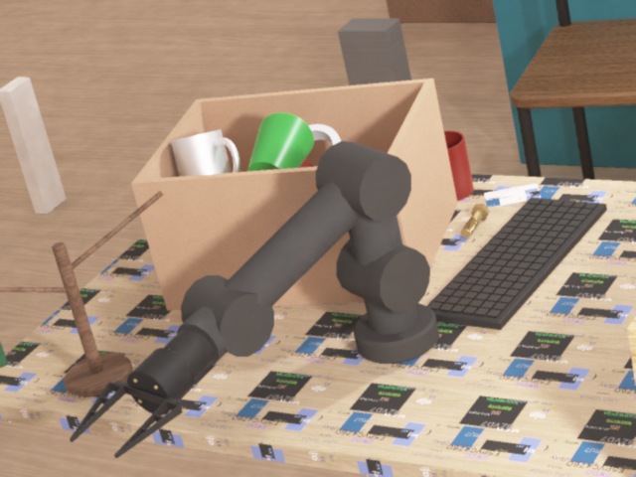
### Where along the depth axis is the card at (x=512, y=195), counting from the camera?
approx. 2.81 meters

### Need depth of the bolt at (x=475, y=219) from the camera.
approx. 2.72 meters

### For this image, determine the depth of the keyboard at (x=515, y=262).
approx. 2.57 meters

